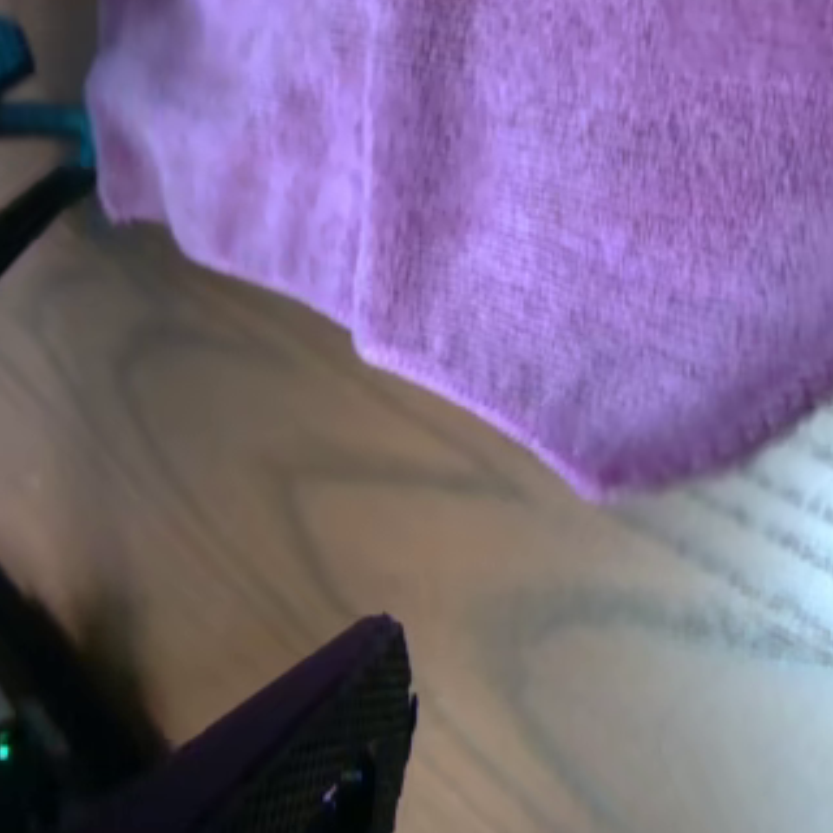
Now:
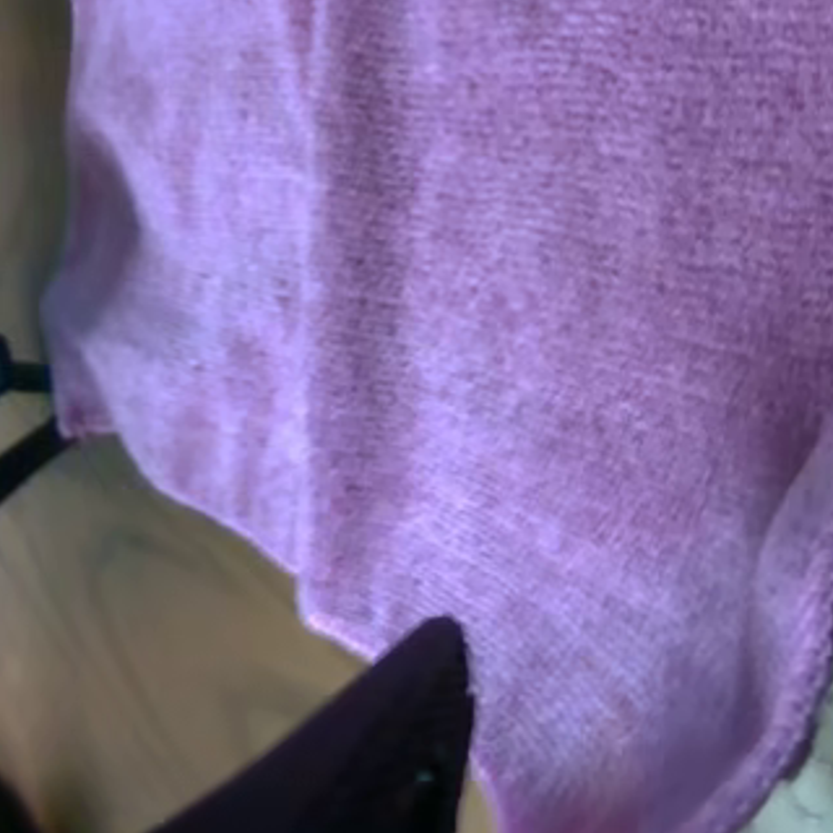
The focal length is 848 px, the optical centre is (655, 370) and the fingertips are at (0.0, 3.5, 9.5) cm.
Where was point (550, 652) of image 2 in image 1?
[615, 350]
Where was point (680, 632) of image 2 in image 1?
[749, 305]
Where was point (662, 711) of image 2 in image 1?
[735, 363]
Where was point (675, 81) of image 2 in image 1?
out of view
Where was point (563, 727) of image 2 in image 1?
[631, 403]
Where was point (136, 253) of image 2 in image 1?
[175, 22]
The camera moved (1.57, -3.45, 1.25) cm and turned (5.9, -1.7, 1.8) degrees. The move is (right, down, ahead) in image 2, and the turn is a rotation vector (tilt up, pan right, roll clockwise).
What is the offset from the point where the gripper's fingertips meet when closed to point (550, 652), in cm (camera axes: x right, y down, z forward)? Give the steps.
Match in image 1: (615, 350)
Lens distortion: small
Corrected for the turn = (615, 350) rotated by (-5.9, 1.7, -1.8) degrees = (641, 438)
Parallax in y = 438 − 652 = -214 px
Pixels from centre = 438 − 370 = 68 px
Depth = (focal length × move down − pixels from centre × move ahead) ÷ parallax = (848 × (-3.45) − 68 × 1.25) ÷ (-214) = (-2925.6 − 85) ÷ (-214) = -3010.6 ÷ (-214) = 14.1 cm
Right of the camera = (x − centre x) × depth ÷ focal length = (550 − 655) × 14.1 ÷ 848 = -1.7 cm
Down from the camera = (y − centre y) × depth ÷ focal length = (652 − 370) × 14.1 ÷ 848 = 4.7 cm
Offset = (right, down, depth) − fingertips = (-1.7, 4.7, 14.1) − (0.0, 3.5, 9.5) = (-1.7, 1.2, 4.6) cm
Would closing now pinch that exact spot? no
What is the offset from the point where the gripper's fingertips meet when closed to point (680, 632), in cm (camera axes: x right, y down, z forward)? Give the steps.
Match in image 1: (749, 305)
Lens distortion: small
Corrected for the turn = (749, 305) rotated by (-5.9, 1.7, -1.8) degrees = (774, 389)
Parallax in y = 389 − 632 = -243 px
Pixels from centre = 389 − 370 = 19 px
Depth = (focal length × move down − pixels from centre × move ahead) ÷ parallax = (848 × (-3.45) − 19 × 1.25) ÷ (-243) = (-2925.6 − 23.75) ÷ (-243) = -2949.35 ÷ (-243) = 12.1 cm
Right of the camera = (x − centre x) × depth ÷ focal length = (680 − 655) × 12.1 ÷ 848 = 0.4 cm
Down from the camera = (y − centre y) × depth ÷ focal length = (632 − 370) × 12.1 ÷ 848 = 3.7 cm
Offset = (right, down, depth) − fingertips = (0.4, 3.7, 12.1) − (0.0, 3.5, 9.5) = (0.4, 0.2, 2.6) cm
Would closing now pinch that exact spot? no
